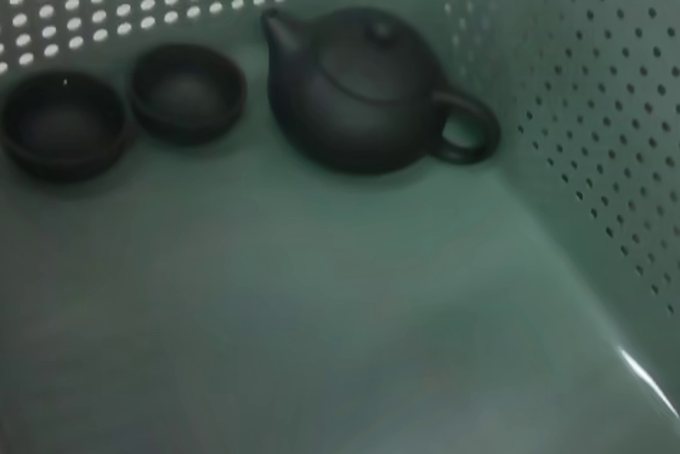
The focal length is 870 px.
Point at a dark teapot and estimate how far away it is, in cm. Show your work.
Position in the image: (362, 100)
Edge pixels: (381, 12), (381, 172)
Span in the image = 172 - 12 = 160 px
True span ≈ 7.0 cm
Depth = focal length × true span / span in the image = 870 × 7.0 / 160 = 38.1 cm
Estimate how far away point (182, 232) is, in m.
0.354
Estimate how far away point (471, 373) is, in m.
0.356
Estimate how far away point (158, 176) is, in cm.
36.5
